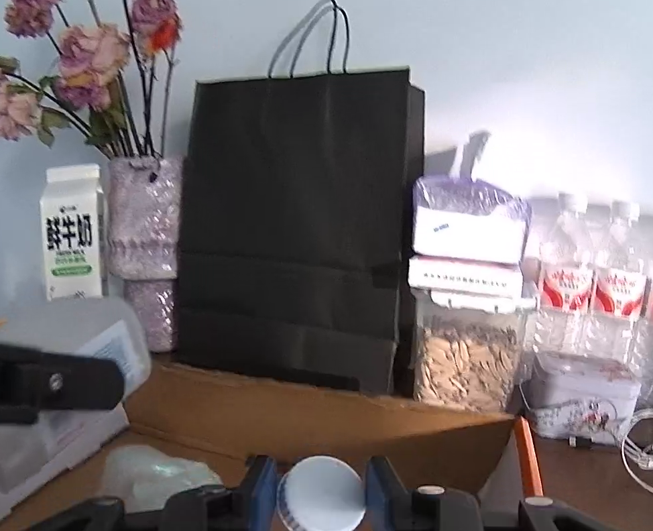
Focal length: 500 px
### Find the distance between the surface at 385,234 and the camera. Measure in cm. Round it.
47 centimetres

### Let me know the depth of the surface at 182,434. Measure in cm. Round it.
37 centimetres

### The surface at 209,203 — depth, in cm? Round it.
55 centimetres

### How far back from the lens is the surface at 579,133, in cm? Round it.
50 centimetres

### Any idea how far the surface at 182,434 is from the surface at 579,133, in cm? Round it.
51 centimetres

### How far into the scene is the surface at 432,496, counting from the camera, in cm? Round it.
9 centimetres

